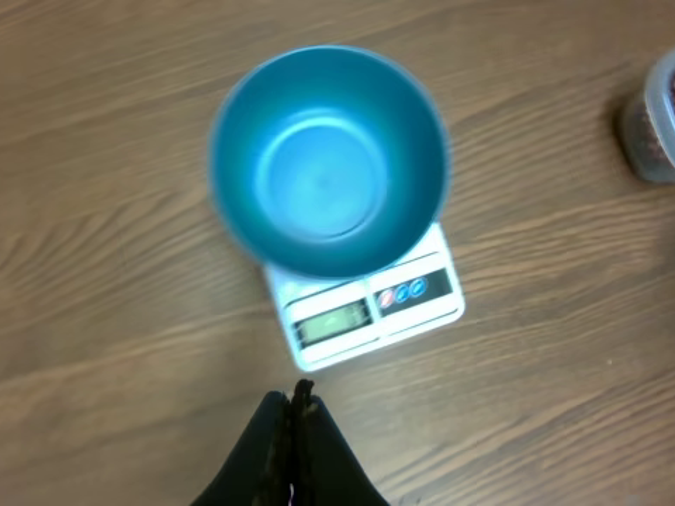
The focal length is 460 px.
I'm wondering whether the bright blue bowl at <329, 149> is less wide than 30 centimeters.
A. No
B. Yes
B
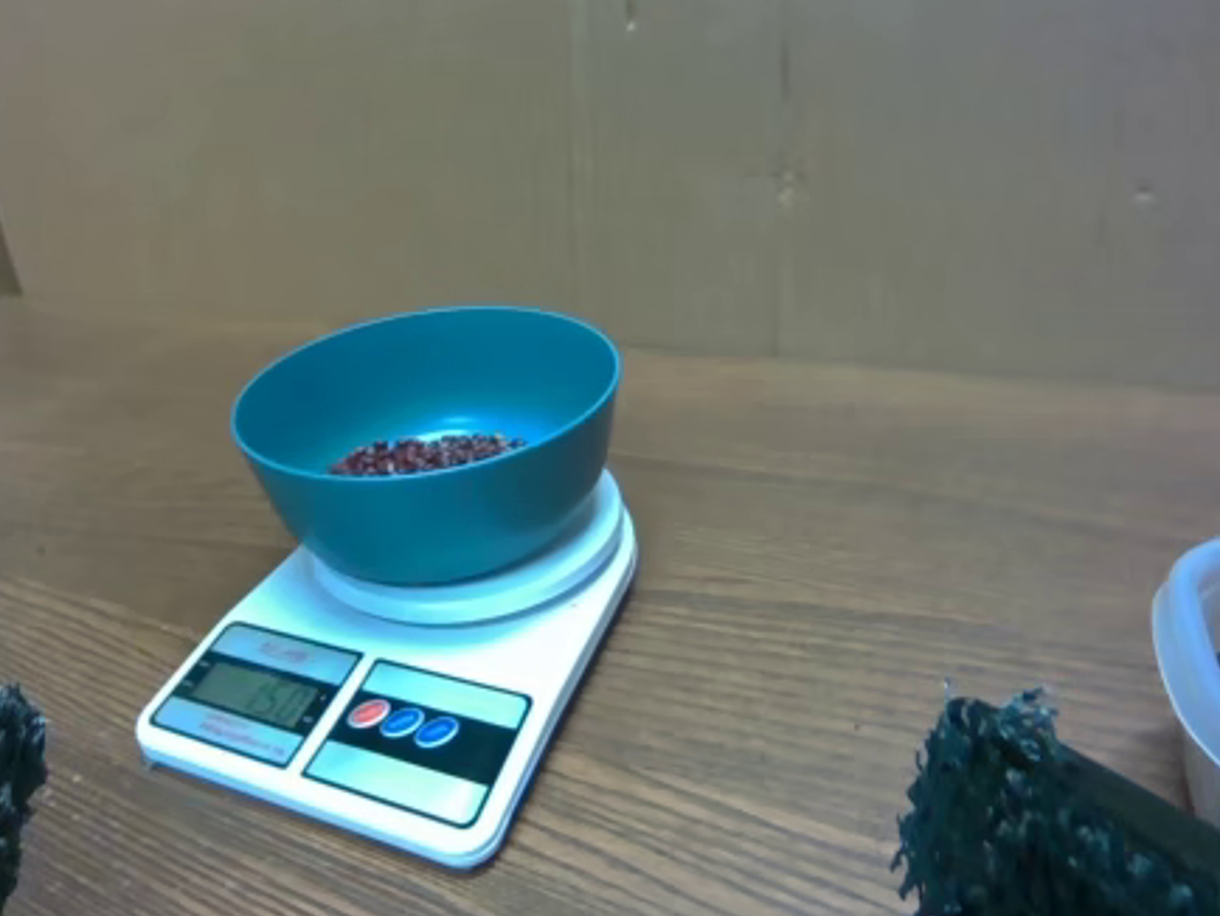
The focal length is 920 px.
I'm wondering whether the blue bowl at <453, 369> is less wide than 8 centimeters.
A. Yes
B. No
B
